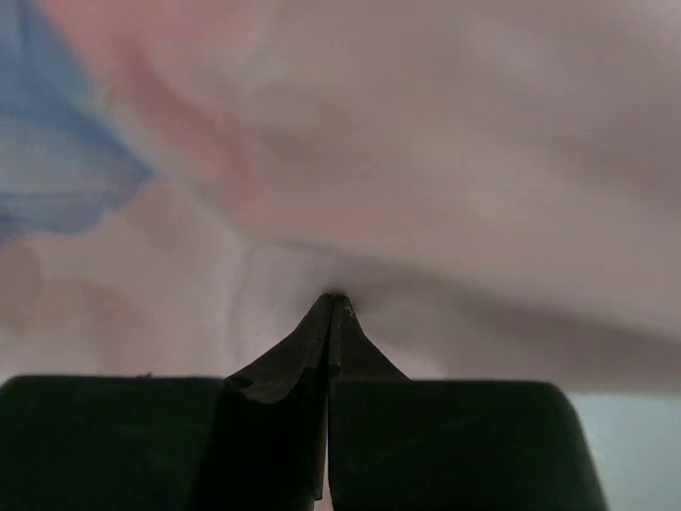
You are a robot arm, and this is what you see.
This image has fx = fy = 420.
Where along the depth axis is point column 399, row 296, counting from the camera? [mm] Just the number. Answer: 140
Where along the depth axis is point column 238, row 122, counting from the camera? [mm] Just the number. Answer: 143
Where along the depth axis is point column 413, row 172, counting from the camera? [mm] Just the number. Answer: 128
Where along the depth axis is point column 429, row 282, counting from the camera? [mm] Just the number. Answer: 134
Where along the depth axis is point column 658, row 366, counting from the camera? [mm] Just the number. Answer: 116
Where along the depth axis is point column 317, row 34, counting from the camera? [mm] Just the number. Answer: 126
